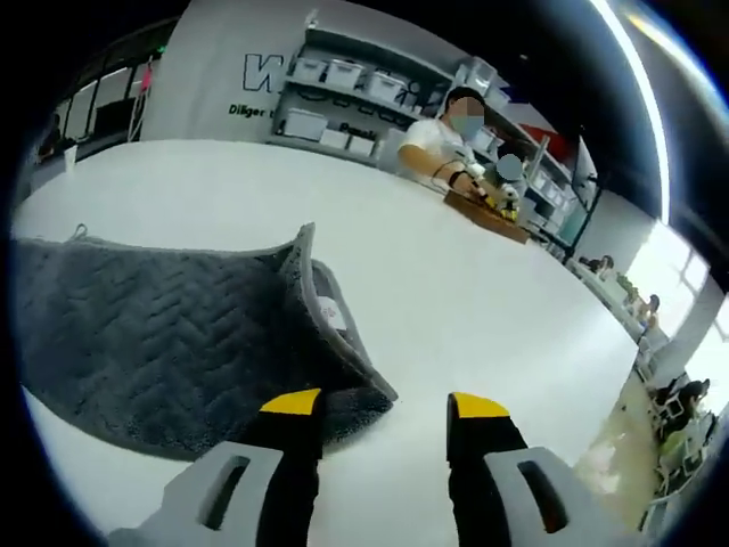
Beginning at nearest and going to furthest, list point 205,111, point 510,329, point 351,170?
point 510,329 < point 351,170 < point 205,111

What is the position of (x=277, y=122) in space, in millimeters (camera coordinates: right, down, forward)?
(-1039, -1686, 1951)

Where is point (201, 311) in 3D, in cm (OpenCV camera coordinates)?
(-11.9, 1.9, 13.1)

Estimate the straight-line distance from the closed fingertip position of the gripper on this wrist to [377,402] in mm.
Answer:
20

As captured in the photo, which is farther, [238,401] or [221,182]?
[221,182]

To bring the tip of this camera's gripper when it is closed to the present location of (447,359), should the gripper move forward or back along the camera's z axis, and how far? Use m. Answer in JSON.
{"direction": "forward", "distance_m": 0.066}

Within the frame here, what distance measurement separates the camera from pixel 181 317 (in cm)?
12.1

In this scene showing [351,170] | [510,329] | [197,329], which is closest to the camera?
[197,329]

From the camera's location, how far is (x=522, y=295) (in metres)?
0.385

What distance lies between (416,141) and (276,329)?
1184mm

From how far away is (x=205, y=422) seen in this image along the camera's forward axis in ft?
0.269

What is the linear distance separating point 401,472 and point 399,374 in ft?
0.240

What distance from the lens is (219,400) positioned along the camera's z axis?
0.310 feet

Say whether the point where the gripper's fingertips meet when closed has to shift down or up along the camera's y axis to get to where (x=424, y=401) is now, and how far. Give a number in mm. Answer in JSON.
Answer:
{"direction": "down", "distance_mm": 27}

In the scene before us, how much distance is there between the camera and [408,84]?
204.9 centimetres

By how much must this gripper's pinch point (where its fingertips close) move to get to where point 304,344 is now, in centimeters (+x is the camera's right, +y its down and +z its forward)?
(-5.3, -1.9, 0.6)

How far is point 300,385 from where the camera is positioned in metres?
0.126

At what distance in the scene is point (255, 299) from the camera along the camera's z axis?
0.517 ft

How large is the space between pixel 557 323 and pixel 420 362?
1.123ft

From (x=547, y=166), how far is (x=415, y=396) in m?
4.304

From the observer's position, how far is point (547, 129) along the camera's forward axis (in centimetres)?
268.7

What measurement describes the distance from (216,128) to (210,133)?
0.322 feet

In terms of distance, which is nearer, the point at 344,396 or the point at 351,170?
the point at 344,396

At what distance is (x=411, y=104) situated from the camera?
2.215 m

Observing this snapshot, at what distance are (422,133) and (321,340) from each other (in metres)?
1.239

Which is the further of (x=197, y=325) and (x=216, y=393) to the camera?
(x=197, y=325)

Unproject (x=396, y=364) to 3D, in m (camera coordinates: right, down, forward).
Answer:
(0.015, 0.060, 0.173)
